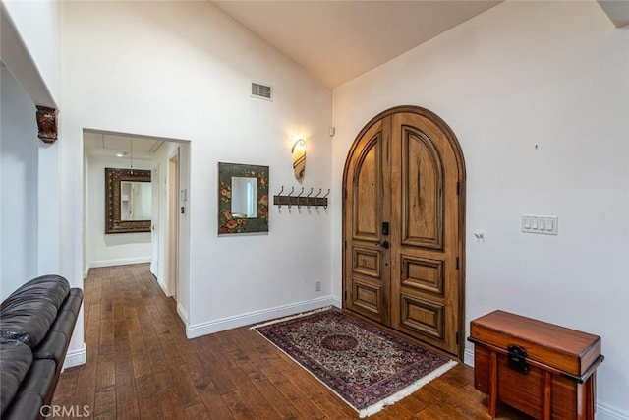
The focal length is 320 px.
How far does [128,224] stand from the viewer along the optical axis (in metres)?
7.19

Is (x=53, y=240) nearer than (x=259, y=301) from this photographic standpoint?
Yes

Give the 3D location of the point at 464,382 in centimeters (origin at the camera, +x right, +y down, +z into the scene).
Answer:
(113, 129, 238)

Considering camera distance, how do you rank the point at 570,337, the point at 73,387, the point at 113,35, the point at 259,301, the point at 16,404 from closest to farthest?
1. the point at 16,404
2. the point at 570,337
3. the point at 73,387
4. the point at 113,35
5. the point at 259,301

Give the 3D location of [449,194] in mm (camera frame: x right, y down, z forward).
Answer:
(1182, -137, 2771)

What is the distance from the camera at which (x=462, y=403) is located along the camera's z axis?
2135mm

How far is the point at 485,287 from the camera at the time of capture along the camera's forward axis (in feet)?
8.32

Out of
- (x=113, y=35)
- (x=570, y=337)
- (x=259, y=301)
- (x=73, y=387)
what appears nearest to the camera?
(x=570, y=337)

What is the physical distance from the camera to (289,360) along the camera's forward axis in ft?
8.89

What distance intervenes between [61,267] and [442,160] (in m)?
3.30

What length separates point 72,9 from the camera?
2.57m

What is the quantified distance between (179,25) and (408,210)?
2859mm

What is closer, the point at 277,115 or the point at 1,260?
the point at 1,260

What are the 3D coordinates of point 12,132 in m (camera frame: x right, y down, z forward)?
(-2.34, -0.60, 2.46)

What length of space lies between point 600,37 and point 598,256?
4.42 feet

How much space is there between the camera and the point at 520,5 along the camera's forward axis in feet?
7.60

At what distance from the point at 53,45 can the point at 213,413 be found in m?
2.69

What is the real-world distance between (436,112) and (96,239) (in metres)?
7.22

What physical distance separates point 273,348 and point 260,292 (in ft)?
2.56

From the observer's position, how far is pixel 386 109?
11.1 feet

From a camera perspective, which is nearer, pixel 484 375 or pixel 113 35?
pixel 484 375

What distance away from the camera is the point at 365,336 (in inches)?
124

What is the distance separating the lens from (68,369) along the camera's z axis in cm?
256
